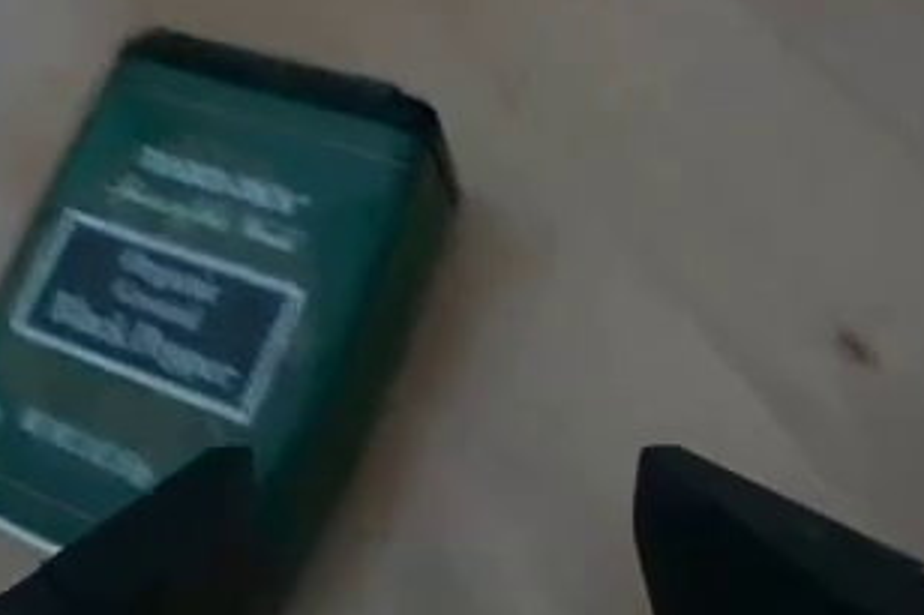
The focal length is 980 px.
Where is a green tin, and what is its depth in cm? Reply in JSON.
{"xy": [196, 319], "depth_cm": 14.5}
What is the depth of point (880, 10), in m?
0.164
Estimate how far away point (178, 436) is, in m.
0.140
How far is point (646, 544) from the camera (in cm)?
10.3
